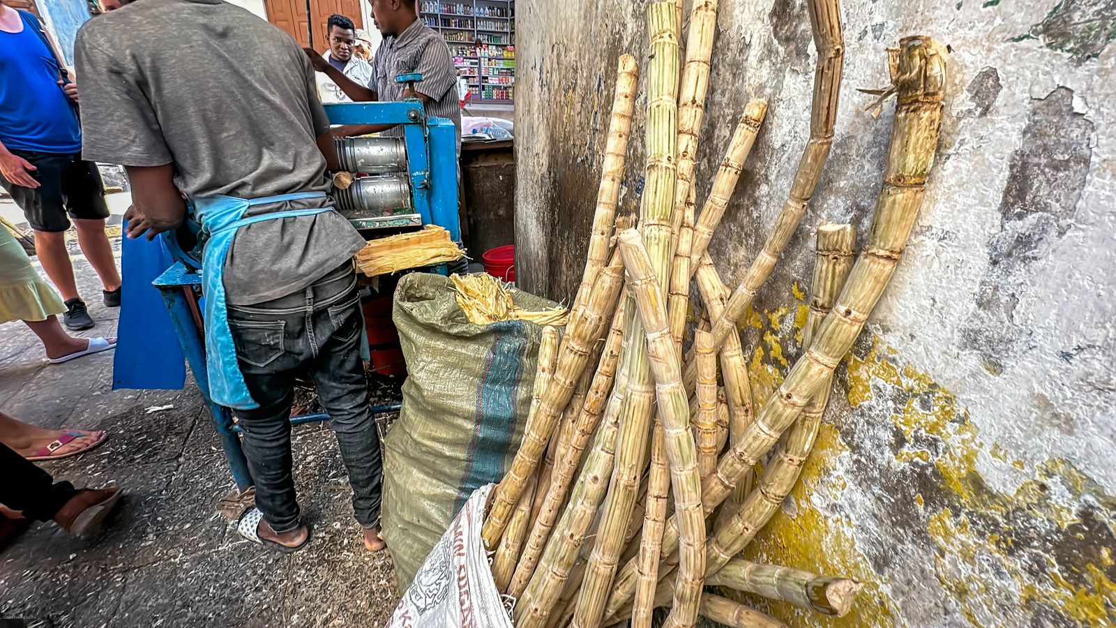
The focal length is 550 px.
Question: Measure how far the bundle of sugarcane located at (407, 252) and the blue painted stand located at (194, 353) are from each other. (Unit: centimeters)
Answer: 64.0 centimeters

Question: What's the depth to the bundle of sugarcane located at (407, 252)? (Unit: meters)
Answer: 1.730 meters

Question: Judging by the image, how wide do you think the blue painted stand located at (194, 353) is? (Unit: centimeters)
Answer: 61.0 centimeters

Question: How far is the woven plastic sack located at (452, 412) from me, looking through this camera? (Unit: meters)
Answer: 1.423 meters

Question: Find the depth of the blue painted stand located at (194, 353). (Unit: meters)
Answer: 1.492 meters

